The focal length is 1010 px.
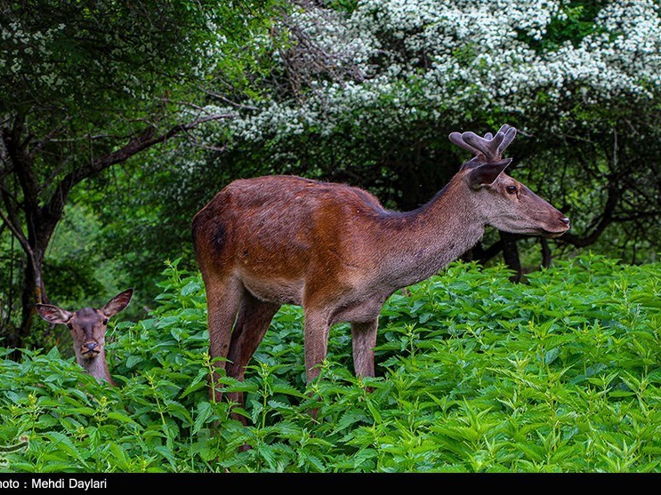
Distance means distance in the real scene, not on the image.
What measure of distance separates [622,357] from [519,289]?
8.38ft

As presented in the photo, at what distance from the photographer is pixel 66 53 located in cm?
983

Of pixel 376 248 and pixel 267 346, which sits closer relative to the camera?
pixel 376 248

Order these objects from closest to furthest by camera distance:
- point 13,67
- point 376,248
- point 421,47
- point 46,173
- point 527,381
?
point 527,381 → point 376,248 → point 13,67 → point 421,47 → point 46,173

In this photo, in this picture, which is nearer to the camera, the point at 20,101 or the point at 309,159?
the point at 20,101

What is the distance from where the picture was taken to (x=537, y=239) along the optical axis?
17.8 m

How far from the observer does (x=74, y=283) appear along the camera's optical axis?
17365 millimetres

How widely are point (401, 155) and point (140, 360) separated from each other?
7.72 metres

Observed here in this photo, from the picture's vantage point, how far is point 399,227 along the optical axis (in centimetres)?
669

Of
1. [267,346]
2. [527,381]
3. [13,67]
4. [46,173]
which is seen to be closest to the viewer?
[527,381]

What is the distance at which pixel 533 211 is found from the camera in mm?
6560

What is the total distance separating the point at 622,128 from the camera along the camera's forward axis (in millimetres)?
14659

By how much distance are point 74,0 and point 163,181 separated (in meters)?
6.57

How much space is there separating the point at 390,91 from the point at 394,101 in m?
0.27

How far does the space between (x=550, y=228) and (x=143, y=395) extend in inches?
112

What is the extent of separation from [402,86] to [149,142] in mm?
3491

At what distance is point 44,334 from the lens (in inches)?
570

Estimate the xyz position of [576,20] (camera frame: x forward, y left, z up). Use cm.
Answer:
(1405, -343, 316)

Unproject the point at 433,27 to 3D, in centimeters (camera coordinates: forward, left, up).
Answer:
(1363, -139, 297)

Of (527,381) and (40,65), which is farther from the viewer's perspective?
(40,65)

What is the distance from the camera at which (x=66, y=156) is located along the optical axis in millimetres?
14996

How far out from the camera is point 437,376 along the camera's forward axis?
20.2 ft

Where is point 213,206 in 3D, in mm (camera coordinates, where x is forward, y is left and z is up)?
(7399, 860, 300)
